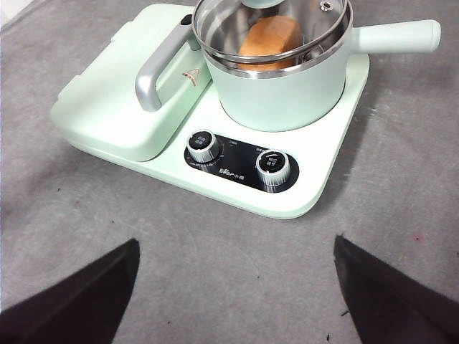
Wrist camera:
Q: Is my end effector aligned on the orange-brown potato at pixel <269, 37> inside 5 centimetres? Write 1 for yes and 0 for no.
A: 0
Q: tcp to the steamer at pixel <287, 94> along the approach axis, how far
Round it. Spell it out.
A: twenty-two centimetres
Q: If we only count the gripper's forward direction, how far is the orange-brown potato at pixel <269, 37> from the fingertips? Round it. Spell it out.
A: twenty-four centimetres
Q: Relative to the hand, does the steamer at pixel <287, 94> fall on the left or right?
A: right
